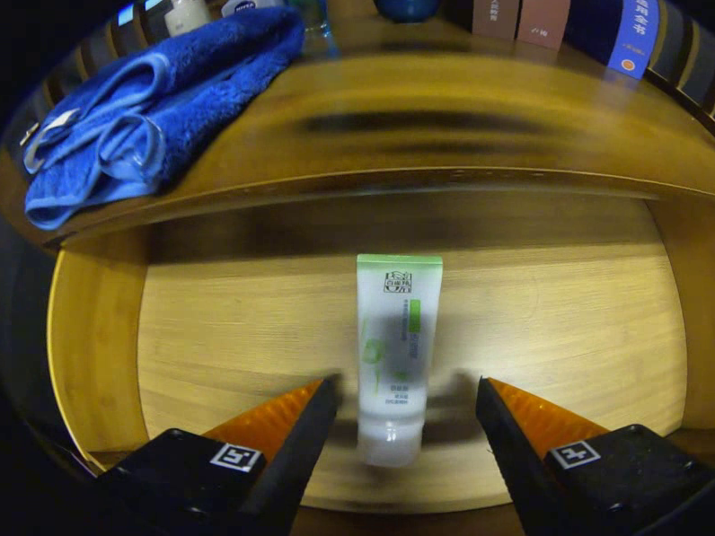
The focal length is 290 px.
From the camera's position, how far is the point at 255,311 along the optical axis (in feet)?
0.628

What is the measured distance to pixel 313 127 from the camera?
9.1cm

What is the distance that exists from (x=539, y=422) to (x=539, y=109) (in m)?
0.139

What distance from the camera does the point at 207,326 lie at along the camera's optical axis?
0.195 metres

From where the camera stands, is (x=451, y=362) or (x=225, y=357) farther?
(x=225, y=357)

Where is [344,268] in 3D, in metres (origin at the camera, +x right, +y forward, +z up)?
(-0.009, 0.191, 0.000)

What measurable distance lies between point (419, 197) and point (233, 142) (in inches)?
5.44

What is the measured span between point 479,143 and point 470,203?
0.125 meters

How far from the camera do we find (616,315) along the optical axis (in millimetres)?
144

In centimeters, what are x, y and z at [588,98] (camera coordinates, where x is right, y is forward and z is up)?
(10.3, 8.2, 9.6)

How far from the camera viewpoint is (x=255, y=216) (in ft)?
0.717

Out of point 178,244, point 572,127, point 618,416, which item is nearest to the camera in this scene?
point 572,127

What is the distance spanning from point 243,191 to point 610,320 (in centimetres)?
22.7

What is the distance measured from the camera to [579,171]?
0.064m

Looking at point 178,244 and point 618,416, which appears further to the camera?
point 178,244

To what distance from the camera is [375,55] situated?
0.120m

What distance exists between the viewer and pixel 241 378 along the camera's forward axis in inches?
6.95

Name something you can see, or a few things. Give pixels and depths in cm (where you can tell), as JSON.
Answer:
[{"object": "folded blue terry towel", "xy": [157, 116]}, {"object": "pale wooden drawer", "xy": [229, 342], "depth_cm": 18.7}, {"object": "small dark blue lidded bowl", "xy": [408, 3]}, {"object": "little cream-coloured bottle", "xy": [187, 9]}]
